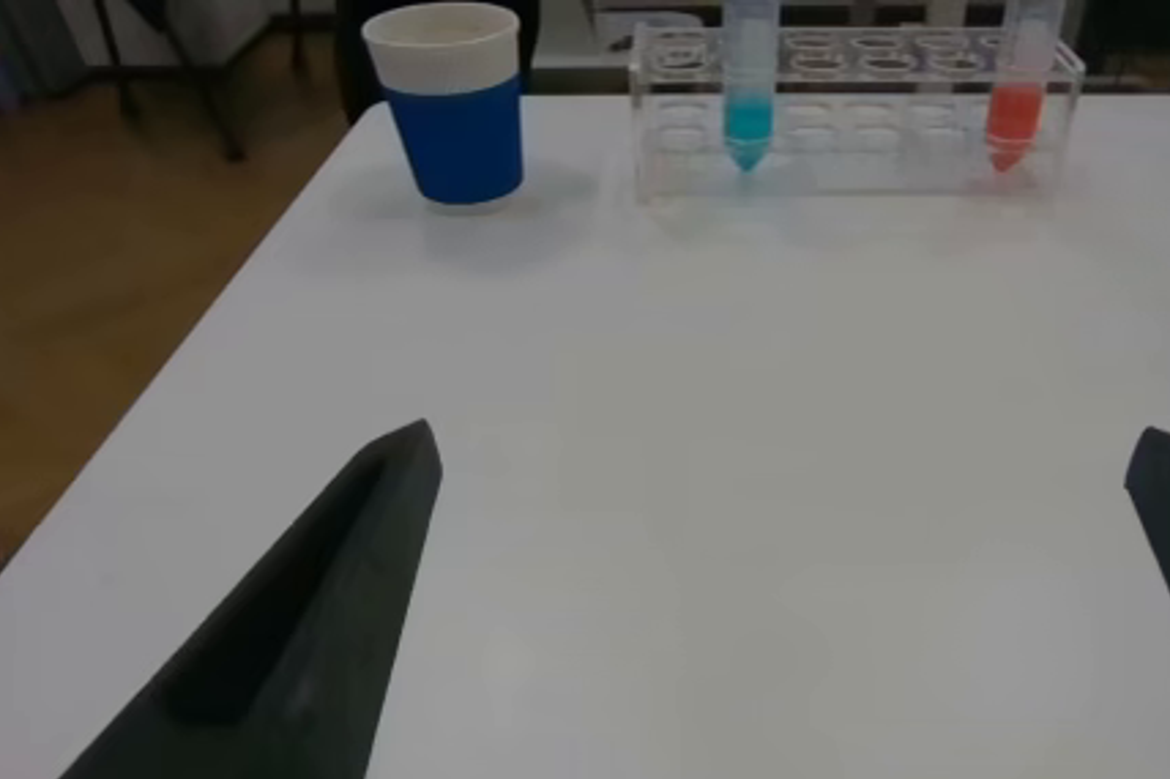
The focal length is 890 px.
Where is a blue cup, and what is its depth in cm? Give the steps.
Position in the image: (446, 83)
Edges: (392, 109), (518, 104)
Size in the image = √((518 − 392)² + (109 − 104)²) = 126 px
Actual size ≈ 6.3 cm
Distance from the camera = focal length × actual size ÷ size in the image = 890 × 6.3 ÷ 126 = 44.5 cm
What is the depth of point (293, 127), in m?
2.438
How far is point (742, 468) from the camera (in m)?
0.339
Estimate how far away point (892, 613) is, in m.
0.288
